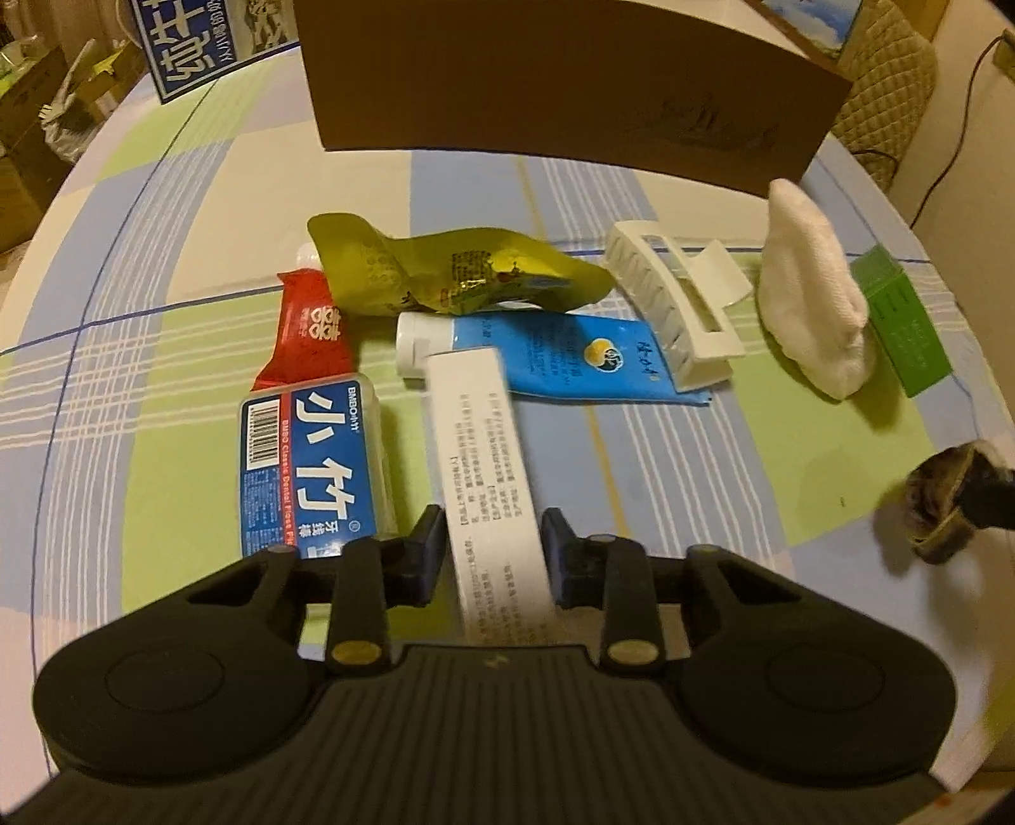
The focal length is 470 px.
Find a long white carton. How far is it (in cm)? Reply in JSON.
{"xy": [486, 470], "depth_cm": 14.5}
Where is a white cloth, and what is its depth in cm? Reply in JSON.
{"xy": [812, 305], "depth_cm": 18.4}
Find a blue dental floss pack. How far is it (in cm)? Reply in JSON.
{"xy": [308, 473], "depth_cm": 15.3}
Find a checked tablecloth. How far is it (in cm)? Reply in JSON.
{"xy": [159, 267], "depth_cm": 23.2}
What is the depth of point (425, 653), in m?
0.060
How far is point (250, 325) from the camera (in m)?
0.216
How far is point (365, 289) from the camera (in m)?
0.181
